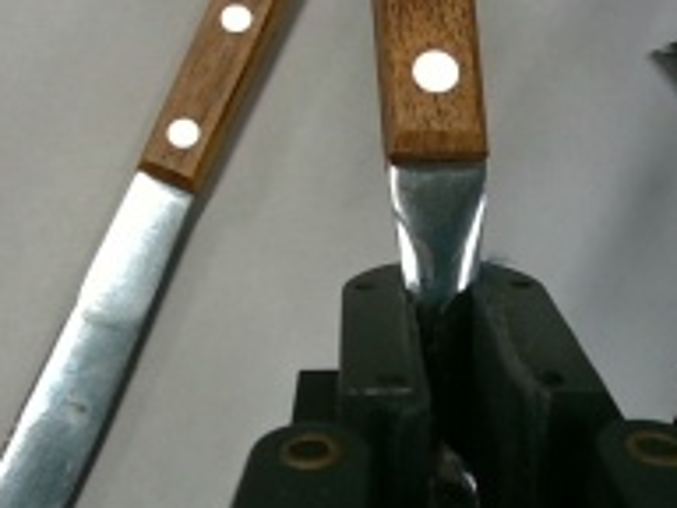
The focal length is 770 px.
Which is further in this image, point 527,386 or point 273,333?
point 273,333

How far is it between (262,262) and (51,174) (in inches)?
1.82

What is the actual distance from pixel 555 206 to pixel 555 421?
11.2 cm

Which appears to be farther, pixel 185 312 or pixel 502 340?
pixel 185 312

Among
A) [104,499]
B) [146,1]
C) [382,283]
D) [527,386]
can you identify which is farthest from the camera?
[146,1]

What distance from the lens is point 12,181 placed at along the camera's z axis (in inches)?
6.15

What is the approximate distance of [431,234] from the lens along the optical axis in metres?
0.09

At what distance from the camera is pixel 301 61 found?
0.17 m

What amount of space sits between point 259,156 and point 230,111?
11 mm

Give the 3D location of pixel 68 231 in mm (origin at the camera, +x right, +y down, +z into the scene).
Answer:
(-54, -4, 155)

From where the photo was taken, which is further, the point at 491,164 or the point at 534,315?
the point at 491,164

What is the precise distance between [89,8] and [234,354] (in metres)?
0.08

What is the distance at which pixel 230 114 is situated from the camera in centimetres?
16.1

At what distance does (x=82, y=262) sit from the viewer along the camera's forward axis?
0.15m

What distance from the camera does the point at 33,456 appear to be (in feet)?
0.47

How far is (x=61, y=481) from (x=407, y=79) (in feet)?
0.34

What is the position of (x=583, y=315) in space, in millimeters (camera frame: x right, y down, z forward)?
(54, 14, 166)

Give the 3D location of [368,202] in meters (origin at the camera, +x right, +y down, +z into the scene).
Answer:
(0.007, -0.011, 0.166)

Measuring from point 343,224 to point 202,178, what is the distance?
3.1 centimetres

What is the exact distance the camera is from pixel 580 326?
0.542 feet

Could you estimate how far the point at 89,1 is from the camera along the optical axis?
168 mm

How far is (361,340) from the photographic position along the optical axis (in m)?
0.08

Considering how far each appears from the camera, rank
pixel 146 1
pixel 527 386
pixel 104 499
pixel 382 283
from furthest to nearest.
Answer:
pixel 146 1 → pixel 104 499 → pixel 382 283 → pixel 527 386
